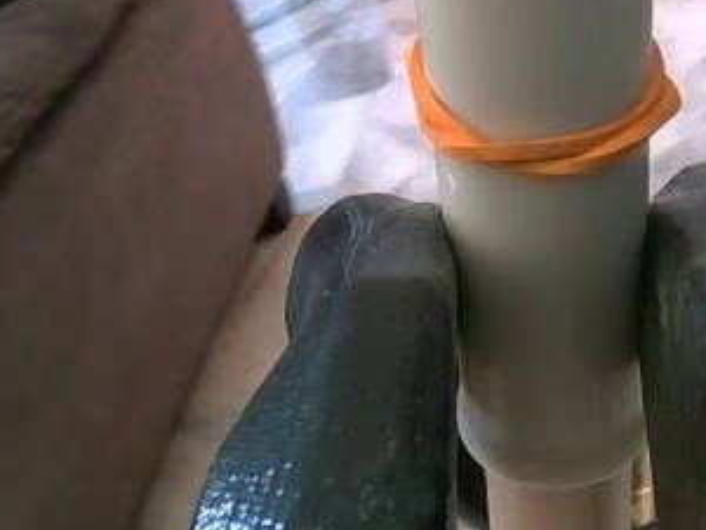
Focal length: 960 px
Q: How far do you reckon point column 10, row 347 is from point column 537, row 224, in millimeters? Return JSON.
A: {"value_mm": 923}
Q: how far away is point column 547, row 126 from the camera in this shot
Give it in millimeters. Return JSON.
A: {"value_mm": 77}
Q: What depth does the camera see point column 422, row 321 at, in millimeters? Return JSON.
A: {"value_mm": 76}
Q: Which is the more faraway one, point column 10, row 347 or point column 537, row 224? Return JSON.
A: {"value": "point column 10, row 347"}
